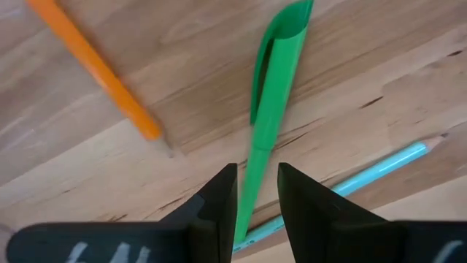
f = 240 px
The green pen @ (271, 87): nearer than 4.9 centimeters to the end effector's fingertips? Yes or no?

yes

